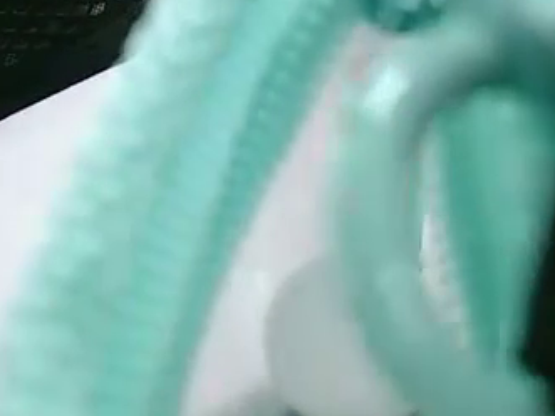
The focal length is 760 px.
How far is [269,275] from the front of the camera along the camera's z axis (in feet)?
1.100

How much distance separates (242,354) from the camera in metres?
0.306

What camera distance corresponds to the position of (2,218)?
41.4 cm

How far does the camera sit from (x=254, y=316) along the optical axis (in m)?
0.320
